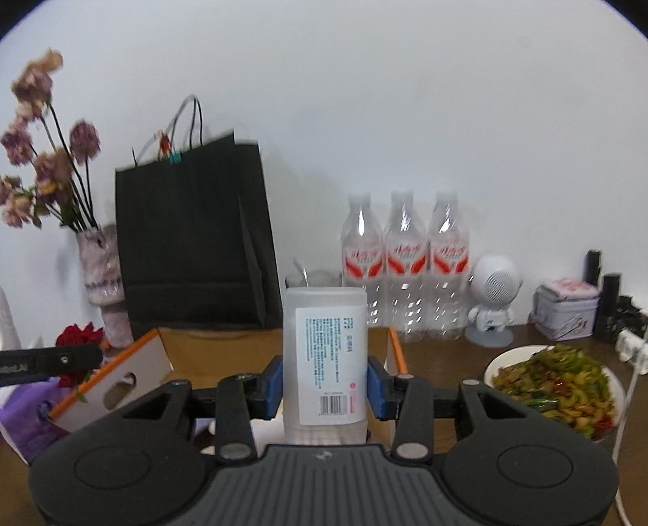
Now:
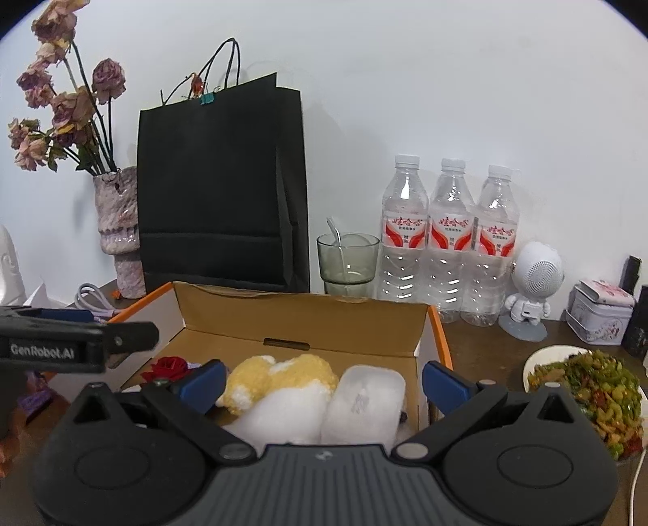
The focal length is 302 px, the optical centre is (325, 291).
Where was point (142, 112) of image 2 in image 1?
[117, 173]
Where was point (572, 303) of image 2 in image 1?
[537, 305]
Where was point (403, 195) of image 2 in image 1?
[359, 230]
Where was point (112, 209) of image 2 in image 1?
[96, 263]
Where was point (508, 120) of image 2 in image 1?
[451, 144]
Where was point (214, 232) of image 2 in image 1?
[191, 281]
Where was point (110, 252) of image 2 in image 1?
[97, 304]
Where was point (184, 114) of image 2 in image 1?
[156, 174]
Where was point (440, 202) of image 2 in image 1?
[393, 232]
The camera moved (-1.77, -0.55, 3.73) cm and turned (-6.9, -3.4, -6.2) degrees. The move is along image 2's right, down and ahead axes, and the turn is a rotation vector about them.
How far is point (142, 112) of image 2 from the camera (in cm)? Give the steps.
In image 1: (117, 173)
Lens distortion: too large to triangulate
Depth ≈ 33.7 cm
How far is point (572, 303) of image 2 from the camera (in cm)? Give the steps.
In image 1: (537, 305)
Lens distortion: too large to triangulate
Depth ≈ 37.8 cm
